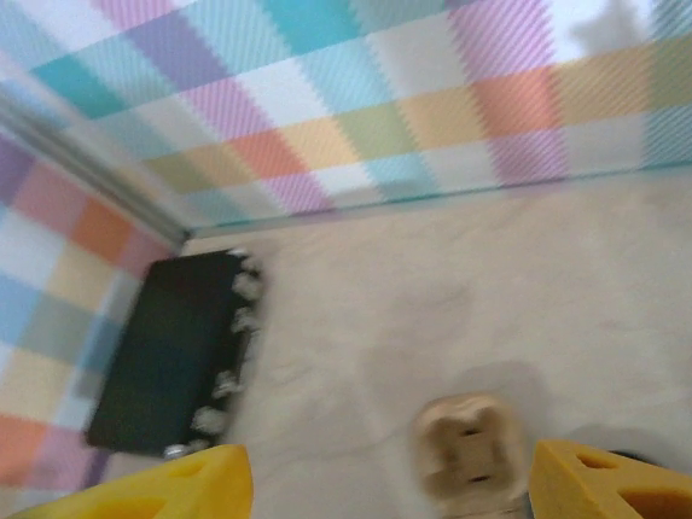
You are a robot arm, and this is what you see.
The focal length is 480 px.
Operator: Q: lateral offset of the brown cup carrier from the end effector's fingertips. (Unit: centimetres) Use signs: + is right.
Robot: 8.6
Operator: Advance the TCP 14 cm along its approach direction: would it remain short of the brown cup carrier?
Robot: yep
